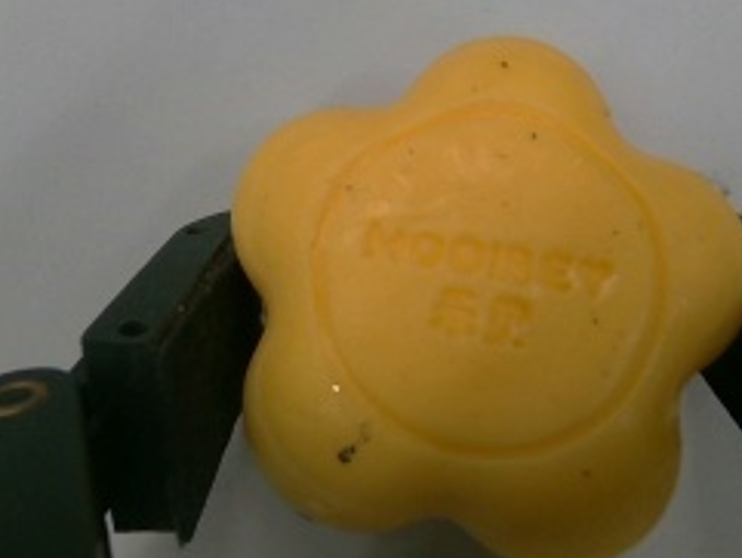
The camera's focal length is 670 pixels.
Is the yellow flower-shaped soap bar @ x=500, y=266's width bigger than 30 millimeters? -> Yes
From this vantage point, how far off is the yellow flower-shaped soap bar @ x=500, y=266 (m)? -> Its depth is about 0.07 meters.
